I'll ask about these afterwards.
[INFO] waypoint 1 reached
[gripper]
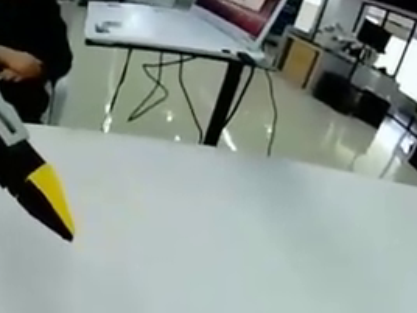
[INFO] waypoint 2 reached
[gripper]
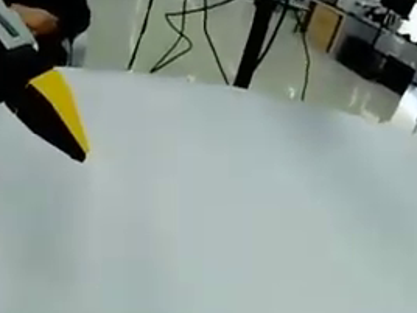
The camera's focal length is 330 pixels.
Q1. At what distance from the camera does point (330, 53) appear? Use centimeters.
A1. 460.7 centimetres

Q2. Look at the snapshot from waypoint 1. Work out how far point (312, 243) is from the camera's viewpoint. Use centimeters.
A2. 37.3 centimetres

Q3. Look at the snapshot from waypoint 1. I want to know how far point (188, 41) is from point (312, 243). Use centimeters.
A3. 31.4 centimetres

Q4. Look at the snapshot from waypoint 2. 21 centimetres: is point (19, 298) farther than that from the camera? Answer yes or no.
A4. no

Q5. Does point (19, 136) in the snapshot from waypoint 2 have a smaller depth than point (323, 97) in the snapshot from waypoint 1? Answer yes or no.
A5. yes

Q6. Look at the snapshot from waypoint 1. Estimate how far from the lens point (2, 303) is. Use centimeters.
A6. 18.7 centimetres

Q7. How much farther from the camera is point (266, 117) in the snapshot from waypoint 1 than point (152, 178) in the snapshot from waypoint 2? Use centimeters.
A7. 319.1 centimetres

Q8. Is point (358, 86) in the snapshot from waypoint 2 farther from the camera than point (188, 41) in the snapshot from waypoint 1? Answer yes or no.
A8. yes

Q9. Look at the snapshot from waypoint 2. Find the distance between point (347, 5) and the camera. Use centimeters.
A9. 464.7 centimetres

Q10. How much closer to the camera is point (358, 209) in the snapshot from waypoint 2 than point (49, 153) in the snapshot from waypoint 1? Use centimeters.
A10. 6.5 centimetres

